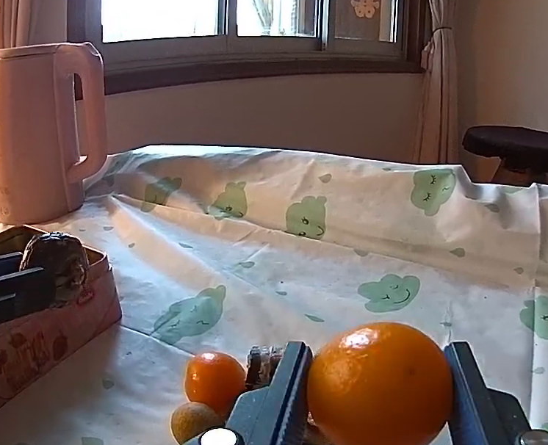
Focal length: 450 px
Between pixel [329, 136] and pixel [226, 283], the one more in the foreground is pixel [226, 283].
Pixel [50, 48] is at a depth of 18.5 in.
The range from the camera to pixel [16, 58] is 17.7 in.
Pixel [329, 136] lies at a distance from pixel [16, 58] of about 62.7 in.
Relative to the camera, pixel [365, 8] sits at a depth of 81.0 in.
